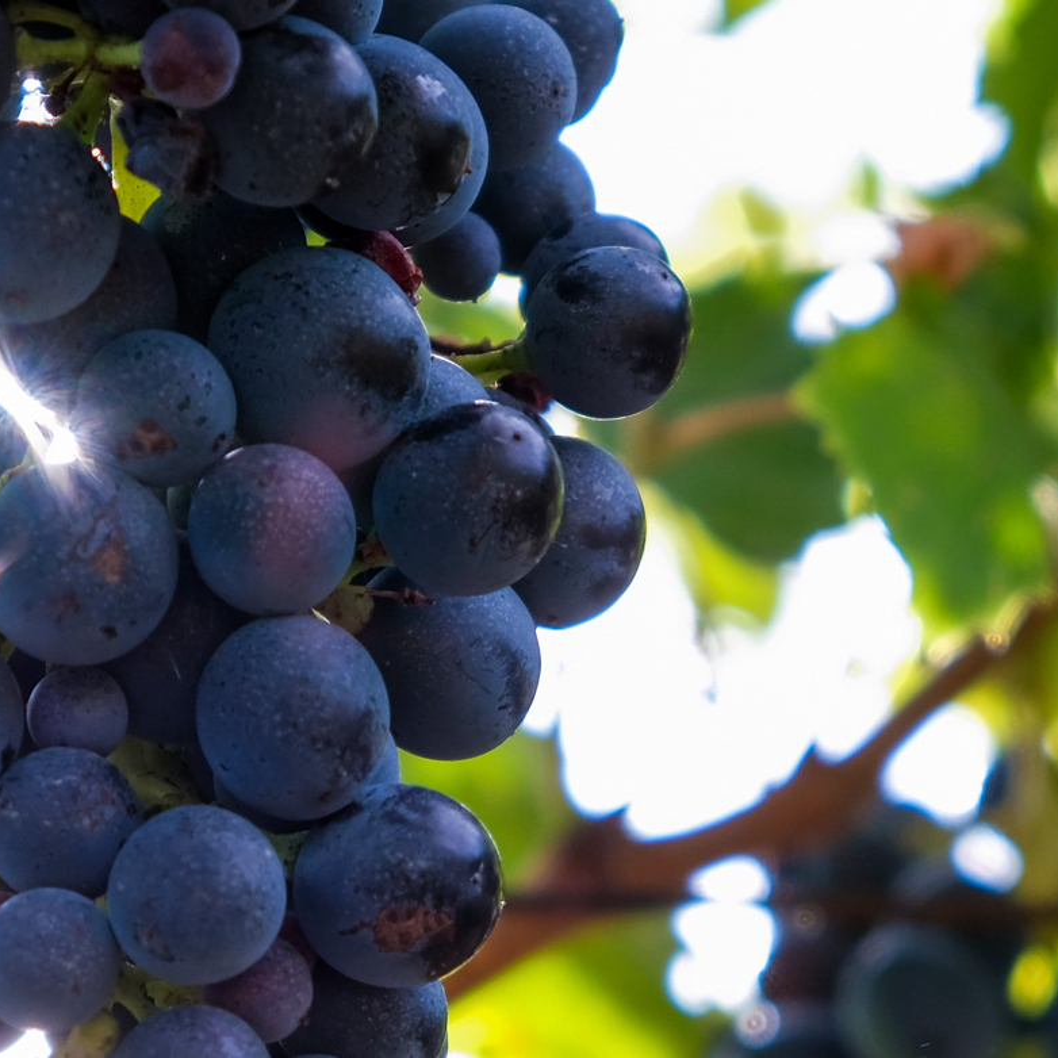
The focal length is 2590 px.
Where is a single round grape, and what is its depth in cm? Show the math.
Location: (321, 353)
Edge pixels: (249, 269), (390, 440)
Apparent size = √((390 - 249)² + (440 - 269)²) = 222 px
Actual size ≈ 1.5 cm
Distance from the camera = focal length × actual size / apparent size = 2590 × 1.5 / 222 = 17.5 cm
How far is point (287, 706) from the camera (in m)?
0.168
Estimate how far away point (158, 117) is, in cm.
16.8
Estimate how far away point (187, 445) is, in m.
0.169
